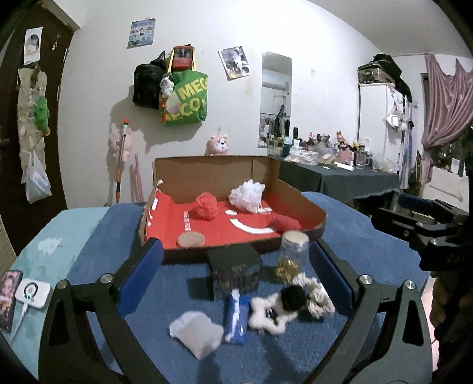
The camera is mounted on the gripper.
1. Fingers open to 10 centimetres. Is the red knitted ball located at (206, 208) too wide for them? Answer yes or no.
No
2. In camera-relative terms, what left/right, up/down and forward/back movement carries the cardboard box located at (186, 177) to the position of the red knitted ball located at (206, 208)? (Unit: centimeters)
right 6.8 / down 7.7 / back 7.5
